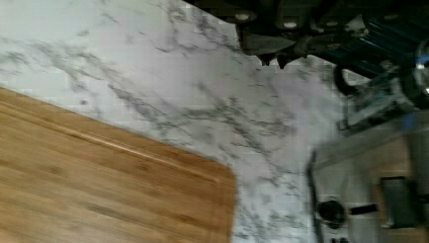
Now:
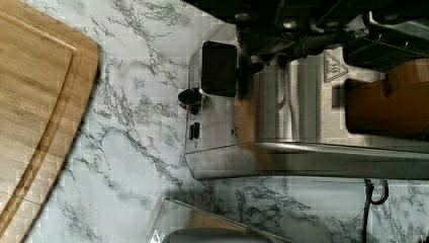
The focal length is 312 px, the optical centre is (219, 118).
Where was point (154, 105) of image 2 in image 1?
[282, 218]
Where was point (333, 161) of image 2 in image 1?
out of view
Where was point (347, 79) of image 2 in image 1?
out of view
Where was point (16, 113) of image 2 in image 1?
out of view
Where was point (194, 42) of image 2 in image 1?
[304, 148]
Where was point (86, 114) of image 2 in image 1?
[229, 239]
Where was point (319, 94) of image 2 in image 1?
out of view
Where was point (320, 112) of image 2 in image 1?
out of view
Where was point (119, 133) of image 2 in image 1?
out of view
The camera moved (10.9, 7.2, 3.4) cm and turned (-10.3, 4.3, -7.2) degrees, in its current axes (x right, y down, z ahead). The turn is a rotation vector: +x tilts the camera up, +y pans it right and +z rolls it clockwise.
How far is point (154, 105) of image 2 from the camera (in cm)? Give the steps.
Match in image 1: (282, 218)
Lens distortion: small
Without the rotation = (282, 218) rotated by (10.3, -4.3, 7.2) degrees = (247, 164)
Disparity in x = 247 - 154 = 93 px
Pixels from centre = 247 - 219 = 28 px
Depth = (focal length · move right - pixels from centre · move ahead) / disparity = (312 · 10.9 - 28 · 3.4) / 93 = (3400.8 - 95.2) / 93 = 3305.6 / 93 = 35.5 cm
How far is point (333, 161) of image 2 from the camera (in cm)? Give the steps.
Match in image 1: out of view, so can't triangulate
Depth ≈ 21.6 cm
